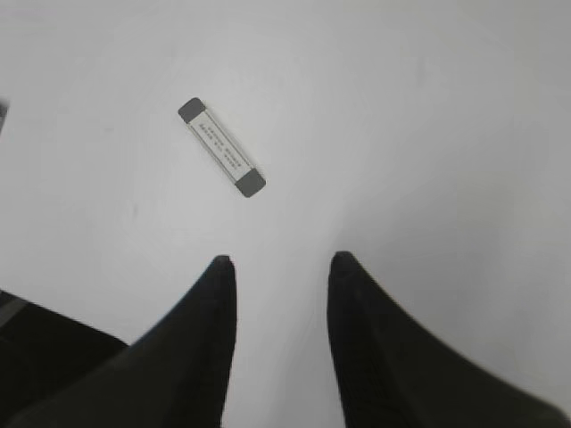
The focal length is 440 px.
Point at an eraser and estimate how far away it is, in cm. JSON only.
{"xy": [222, 145], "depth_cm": 24.2}
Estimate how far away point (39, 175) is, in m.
0.251
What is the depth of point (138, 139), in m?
0.253
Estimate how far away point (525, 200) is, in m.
0.249
